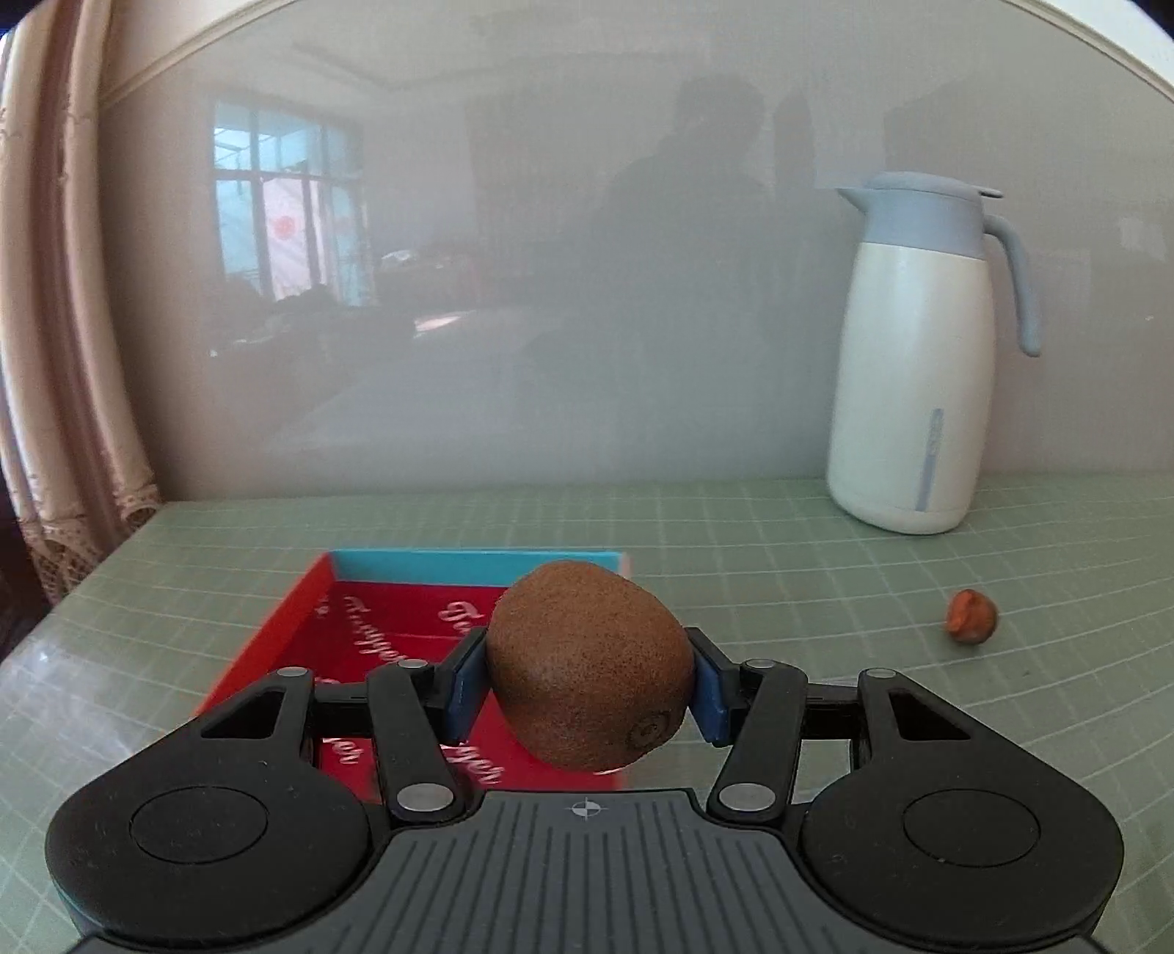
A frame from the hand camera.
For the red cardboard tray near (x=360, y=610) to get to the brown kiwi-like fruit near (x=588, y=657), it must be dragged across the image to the right.
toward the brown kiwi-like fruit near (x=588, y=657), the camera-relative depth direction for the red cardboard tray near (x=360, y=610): closer
